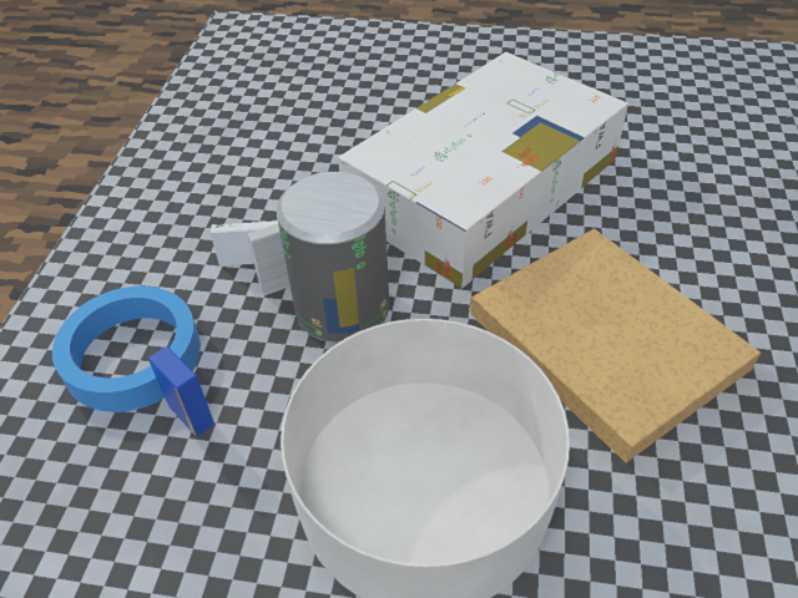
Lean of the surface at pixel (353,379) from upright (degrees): 2
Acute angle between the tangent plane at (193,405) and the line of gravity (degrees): 0
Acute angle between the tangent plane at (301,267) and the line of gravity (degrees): 0
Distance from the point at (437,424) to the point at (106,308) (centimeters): 27
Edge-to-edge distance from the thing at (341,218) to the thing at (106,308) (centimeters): 7
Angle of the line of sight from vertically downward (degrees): 43
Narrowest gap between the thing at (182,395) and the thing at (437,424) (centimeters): 7
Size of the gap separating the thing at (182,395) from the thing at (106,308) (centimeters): 1
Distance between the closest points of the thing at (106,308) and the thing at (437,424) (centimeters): 11
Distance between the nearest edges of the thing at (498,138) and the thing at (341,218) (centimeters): 4
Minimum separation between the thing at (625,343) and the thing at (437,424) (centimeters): 4
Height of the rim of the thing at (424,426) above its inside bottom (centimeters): 7
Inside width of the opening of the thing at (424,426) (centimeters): 16
